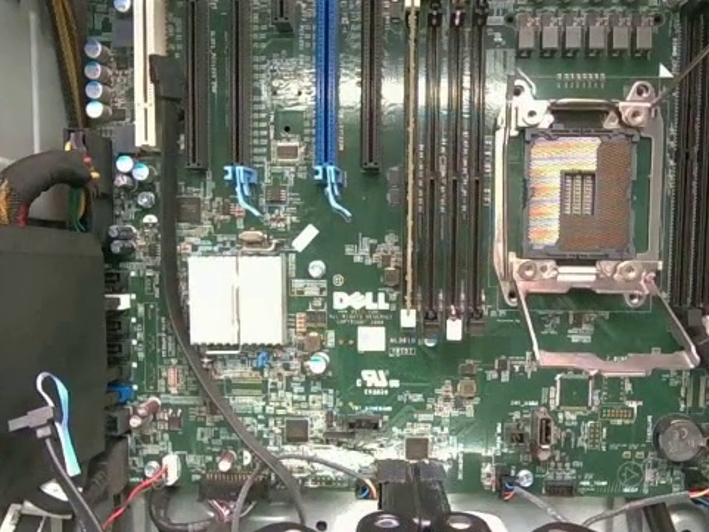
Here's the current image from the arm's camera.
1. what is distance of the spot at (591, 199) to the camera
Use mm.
Approximately 265 mm.
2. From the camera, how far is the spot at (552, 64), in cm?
Approximately 26.7 cm.
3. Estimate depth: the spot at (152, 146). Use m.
Approximately 0.271 m.
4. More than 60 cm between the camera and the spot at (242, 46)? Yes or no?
No.
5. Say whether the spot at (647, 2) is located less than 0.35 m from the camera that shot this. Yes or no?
Yes.
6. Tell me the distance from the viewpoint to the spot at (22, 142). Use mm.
Approximately 252 mm.
